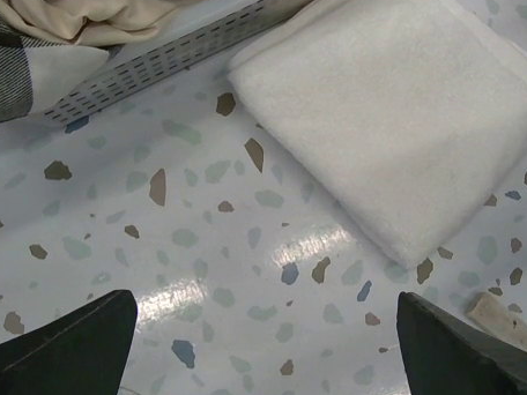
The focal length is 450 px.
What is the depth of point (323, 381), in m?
0.304
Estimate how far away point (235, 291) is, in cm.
31.2
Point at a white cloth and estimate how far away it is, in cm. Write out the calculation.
Position in the image: (409, 107)
Endpoints: (312, 3), (494, 187)
Apparent span = sqrt((494 - 312)**2 + (187 - 3)**2) = 259 px
Physical span ~ 18.1 cm
Distance = focal length * physical span / apparent span = 450 * 18.1 / 259 = 31.4 cm
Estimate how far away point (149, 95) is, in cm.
33.6
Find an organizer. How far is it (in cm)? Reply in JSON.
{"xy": [206, 23], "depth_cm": 23.6}
